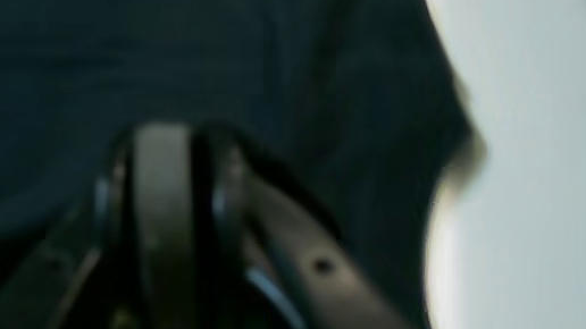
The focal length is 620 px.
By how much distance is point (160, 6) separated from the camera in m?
0.289

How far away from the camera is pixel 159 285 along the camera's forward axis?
0.094 meters

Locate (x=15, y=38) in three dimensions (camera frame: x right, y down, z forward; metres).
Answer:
(-0.126, -0.058, 0.272)

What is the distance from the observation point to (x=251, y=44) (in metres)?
0.286

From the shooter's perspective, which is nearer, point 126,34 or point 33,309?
point 33,309

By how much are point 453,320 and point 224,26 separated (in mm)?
159

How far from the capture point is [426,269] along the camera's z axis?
0.828 ft

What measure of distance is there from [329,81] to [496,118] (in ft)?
0.239

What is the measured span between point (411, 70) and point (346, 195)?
0.069 metres

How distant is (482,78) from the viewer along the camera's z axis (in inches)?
11.61

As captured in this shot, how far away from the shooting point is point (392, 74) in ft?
0.949

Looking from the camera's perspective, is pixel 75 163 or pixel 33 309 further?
pixel 75 163

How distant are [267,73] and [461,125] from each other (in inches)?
3.38

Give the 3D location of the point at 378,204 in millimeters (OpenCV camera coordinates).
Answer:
(33, 17, 261)

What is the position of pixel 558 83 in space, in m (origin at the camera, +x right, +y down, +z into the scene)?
(0.114, -0.035, 0.299)

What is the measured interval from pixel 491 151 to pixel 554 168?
2.6 centimetres

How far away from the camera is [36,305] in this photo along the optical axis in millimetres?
72

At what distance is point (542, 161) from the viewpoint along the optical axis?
0.920 feet

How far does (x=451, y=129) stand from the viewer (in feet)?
0.923

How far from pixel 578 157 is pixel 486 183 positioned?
1.66 inches

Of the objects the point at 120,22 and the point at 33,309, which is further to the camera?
the point at 120,22
